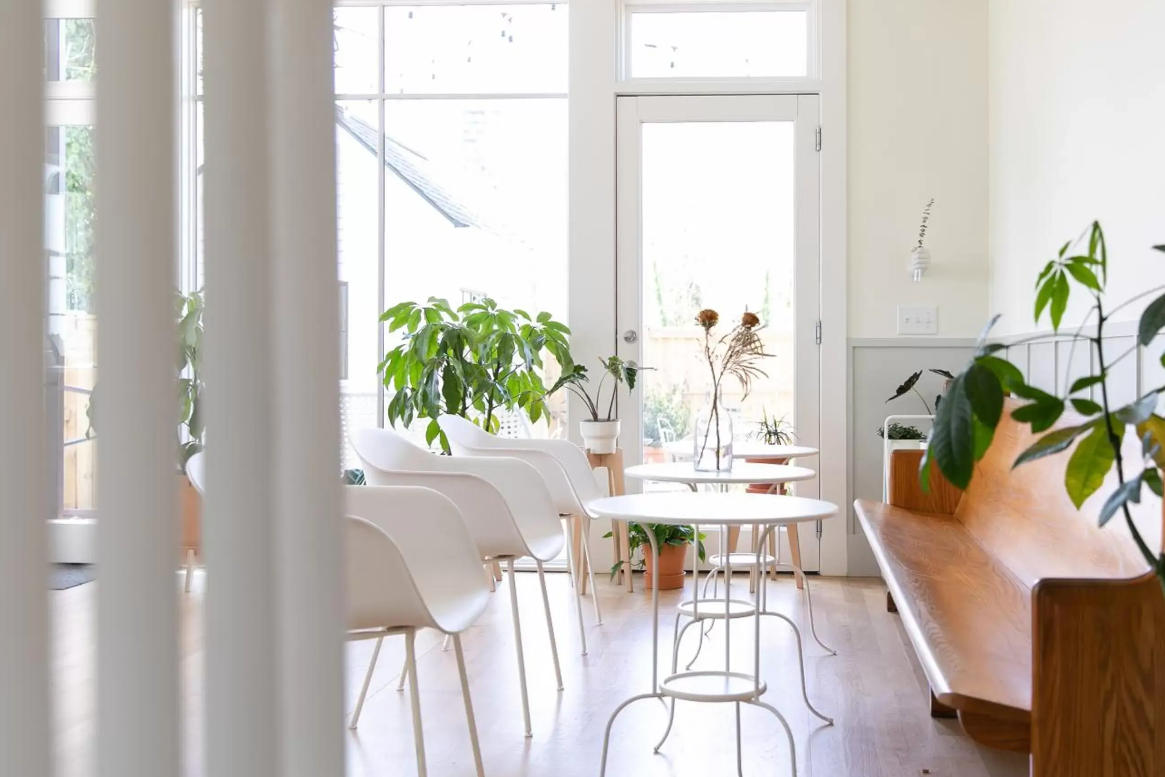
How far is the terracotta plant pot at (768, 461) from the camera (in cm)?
520.7
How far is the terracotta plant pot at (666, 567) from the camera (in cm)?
492.6
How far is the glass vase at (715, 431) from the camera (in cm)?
349.8
